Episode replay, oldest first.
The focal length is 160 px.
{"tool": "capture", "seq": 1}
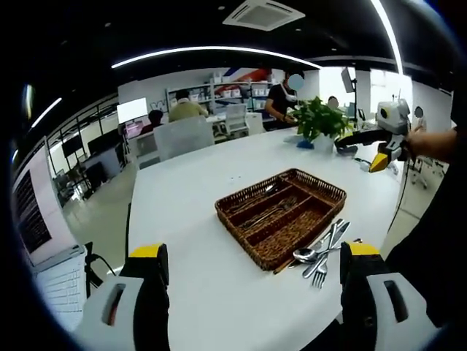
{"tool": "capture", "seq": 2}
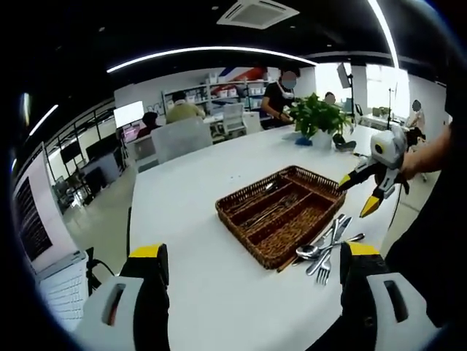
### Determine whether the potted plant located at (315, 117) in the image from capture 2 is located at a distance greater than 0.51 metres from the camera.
yep

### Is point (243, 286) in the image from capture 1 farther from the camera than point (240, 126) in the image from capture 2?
nope

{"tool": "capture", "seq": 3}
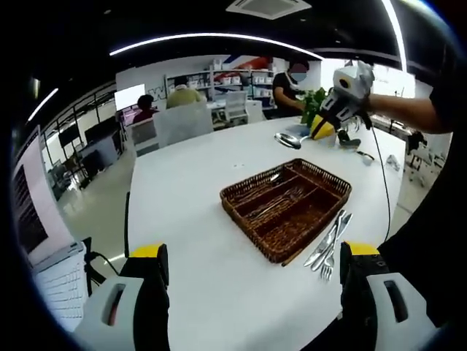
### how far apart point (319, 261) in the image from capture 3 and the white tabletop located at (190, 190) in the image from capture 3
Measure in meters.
0.47

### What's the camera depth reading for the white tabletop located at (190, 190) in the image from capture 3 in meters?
0.53

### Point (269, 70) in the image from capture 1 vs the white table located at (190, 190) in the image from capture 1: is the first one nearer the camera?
nope

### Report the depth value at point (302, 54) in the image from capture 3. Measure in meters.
4.16

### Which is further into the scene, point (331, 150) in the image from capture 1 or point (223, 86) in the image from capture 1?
point (223, 86) in the image from capture 1

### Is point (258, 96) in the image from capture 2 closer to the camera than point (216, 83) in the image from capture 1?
nope

